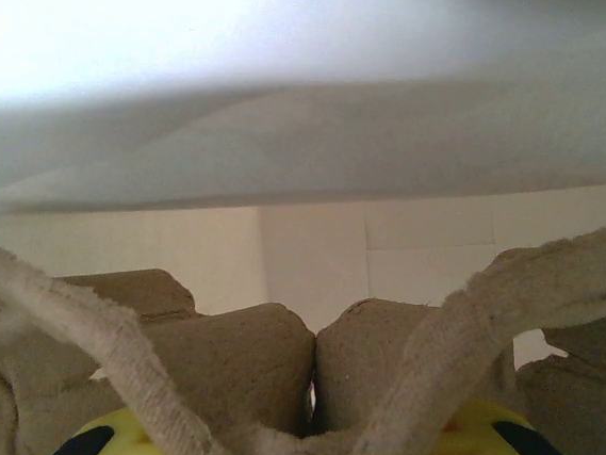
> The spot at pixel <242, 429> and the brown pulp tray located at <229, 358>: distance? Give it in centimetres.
approx 1.5 centimetres
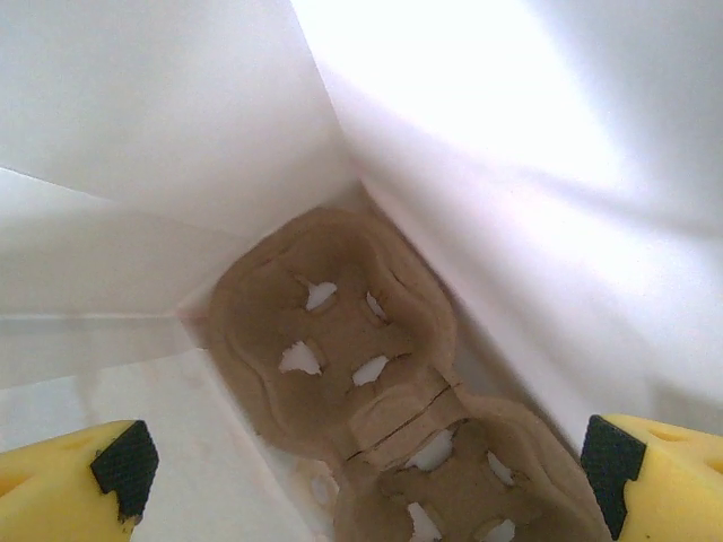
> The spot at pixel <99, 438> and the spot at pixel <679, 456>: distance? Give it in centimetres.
approx 9.9 centimetres
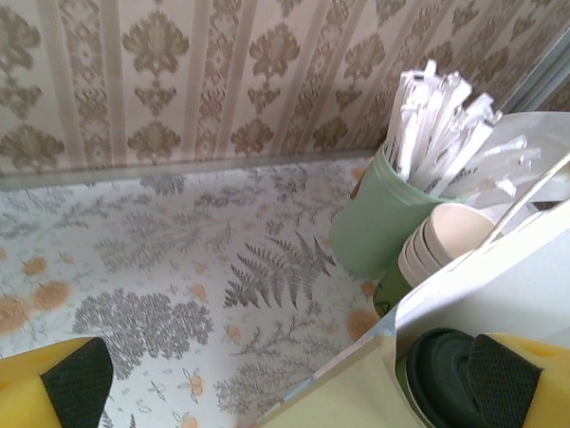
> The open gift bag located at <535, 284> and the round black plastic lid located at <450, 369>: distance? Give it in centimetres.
approx 9.3 centimetres
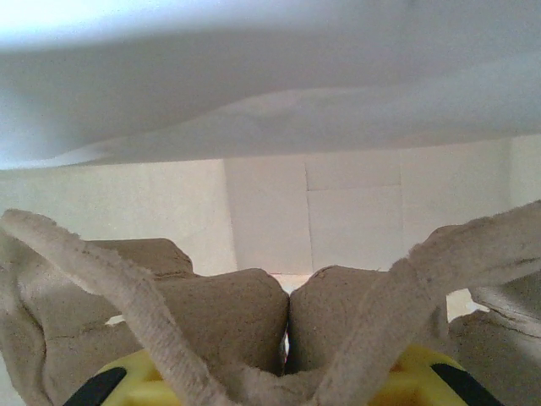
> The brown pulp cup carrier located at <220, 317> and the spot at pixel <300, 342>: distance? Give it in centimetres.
approx 2.0 centimetres
